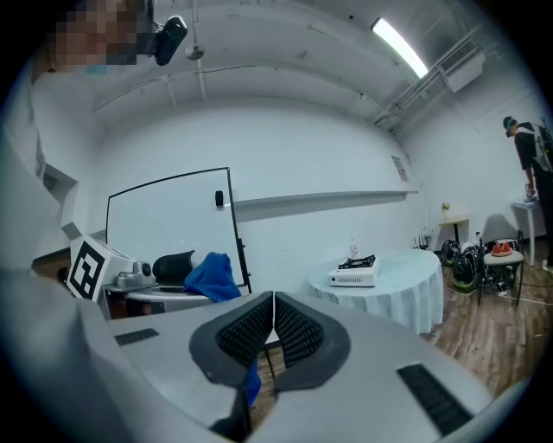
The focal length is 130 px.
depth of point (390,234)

Close to 1.654 meters.

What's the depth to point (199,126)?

It's 1.070 meters away.

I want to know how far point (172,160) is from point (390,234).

About 2.923 meters.

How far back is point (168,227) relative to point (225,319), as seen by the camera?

0.700 meters farther.

